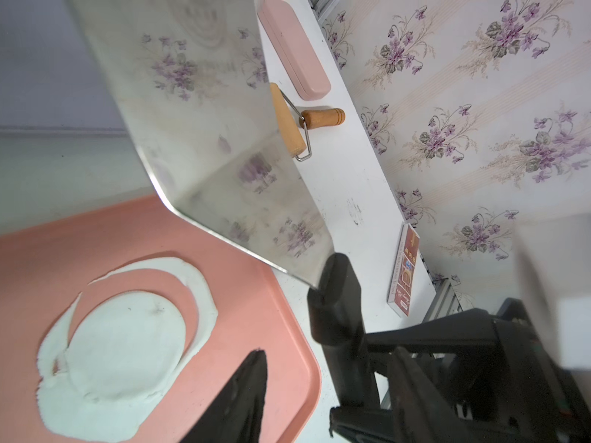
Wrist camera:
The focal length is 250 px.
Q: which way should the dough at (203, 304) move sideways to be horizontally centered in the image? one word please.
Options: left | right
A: right
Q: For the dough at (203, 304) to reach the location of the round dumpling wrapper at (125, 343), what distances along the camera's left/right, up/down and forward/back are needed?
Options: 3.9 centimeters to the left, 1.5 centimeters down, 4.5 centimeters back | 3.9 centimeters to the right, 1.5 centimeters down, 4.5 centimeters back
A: 3.9 centimeters to the left, 1.5 centimeters down, 4.5 centimeters back
